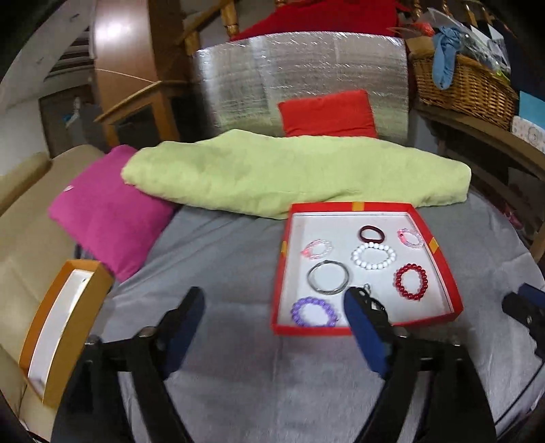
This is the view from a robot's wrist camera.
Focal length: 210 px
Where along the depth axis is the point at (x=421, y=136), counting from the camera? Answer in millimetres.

804 mm

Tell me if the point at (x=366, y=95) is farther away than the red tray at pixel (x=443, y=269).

Yes

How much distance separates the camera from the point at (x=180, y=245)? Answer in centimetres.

42.1 cm

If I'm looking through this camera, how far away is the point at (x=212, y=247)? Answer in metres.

0.402 m

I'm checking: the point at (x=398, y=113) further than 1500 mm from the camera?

No

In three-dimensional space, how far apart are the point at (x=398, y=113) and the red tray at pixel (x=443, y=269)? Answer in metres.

0.853 m

